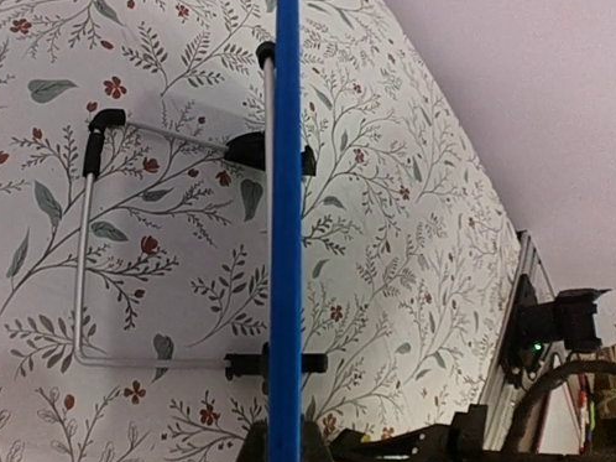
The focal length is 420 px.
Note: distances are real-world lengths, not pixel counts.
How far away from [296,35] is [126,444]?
0.217 metres

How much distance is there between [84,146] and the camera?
226 millimetres

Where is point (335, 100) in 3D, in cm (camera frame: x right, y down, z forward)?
(2.9, -13.0, 41.1)

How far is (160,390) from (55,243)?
10.2 centimetres

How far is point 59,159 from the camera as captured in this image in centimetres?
21.4

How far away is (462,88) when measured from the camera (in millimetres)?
641

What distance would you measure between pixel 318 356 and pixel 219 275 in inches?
3.33

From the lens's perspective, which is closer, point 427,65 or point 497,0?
point 497,0

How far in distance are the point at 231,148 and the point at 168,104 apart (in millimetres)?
56

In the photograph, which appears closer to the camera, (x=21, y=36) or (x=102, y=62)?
(x=21, y=36)

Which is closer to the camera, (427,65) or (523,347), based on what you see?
(523,347)

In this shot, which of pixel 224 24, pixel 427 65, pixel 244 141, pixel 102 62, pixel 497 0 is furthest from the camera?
pixel 427 65

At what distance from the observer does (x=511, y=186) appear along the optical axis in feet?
2.273

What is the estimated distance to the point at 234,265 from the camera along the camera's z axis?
0.915 ft

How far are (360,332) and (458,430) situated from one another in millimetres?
135

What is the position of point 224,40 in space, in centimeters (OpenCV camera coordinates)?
(-7.0, -16.2, 33.0)

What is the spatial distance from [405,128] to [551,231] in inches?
16.31

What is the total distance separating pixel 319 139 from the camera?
1.231 ft

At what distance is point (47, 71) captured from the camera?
21.7 cm

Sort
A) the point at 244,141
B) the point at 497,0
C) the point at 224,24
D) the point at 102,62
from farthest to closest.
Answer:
the point at 497,0, the point at 224,24, the point at 244,141, the point at 102,62

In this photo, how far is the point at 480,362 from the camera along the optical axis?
18.87 inches

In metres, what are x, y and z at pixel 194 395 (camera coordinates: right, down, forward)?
(-0.067, 0.099, 0.234)

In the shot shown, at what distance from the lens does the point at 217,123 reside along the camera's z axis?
11.85 inches
